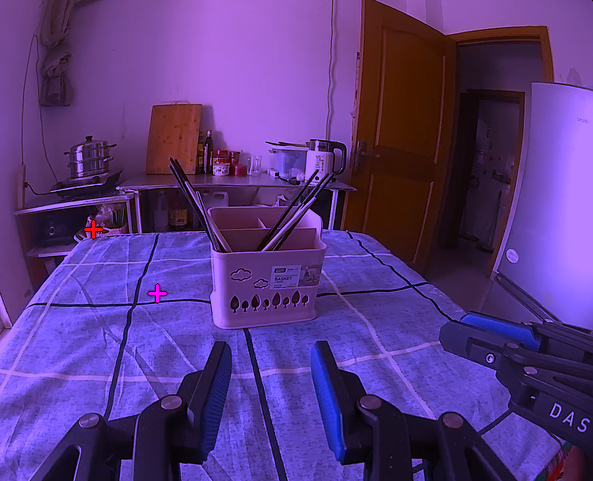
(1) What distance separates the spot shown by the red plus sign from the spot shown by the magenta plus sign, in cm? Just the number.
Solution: 109.0
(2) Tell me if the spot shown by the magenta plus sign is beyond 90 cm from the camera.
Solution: No.
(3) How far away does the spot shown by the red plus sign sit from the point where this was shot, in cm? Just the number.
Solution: 113.7
